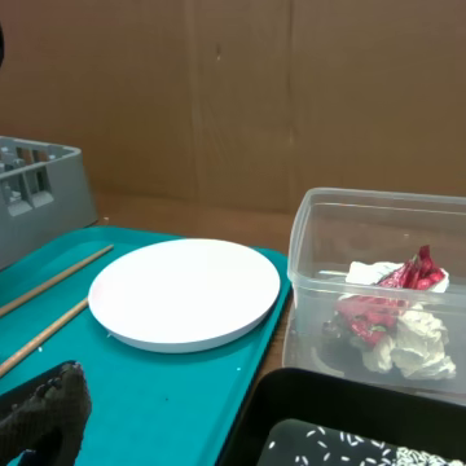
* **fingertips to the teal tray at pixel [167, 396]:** 26 centimetres.
